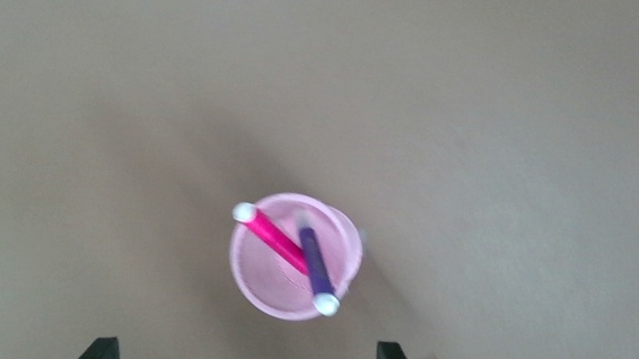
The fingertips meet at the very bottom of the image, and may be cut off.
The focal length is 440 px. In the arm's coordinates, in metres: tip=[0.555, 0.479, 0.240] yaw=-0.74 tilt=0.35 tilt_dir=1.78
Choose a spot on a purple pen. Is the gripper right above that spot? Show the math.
Purple pen: pixel (326, 301)
Spot straight below the gripper: (317, 296)
Gap right in the picture ≈ 0.006 m
Gap up in the picture ≈ -0.004 m
Picture right, in the arm's axes = (cos(yaw), sin(yaw)) = (cos(-0.74), sin(-0.74)) = (0.738, -0.674)
Picture up, in the arm's axes = (-sin(yaw), cos(yaw)) = (0.674, 0.738)
Move = gap right * picture right + gap up * picture up = 0.006 * (0.738, -0.674) + (-0.004) * (0.674, 0.738) = (0.002, -0.007) m
Target = tip + move = (0.555, 0.479) + (0.002, -0.007) = (0.557, 0.472) m
Length of the move = sqrt(0.002^2 + (-0.007)^2) = 0.007 m
Lined up (within 0.02 m)? 0.007 < 0.02, so yes
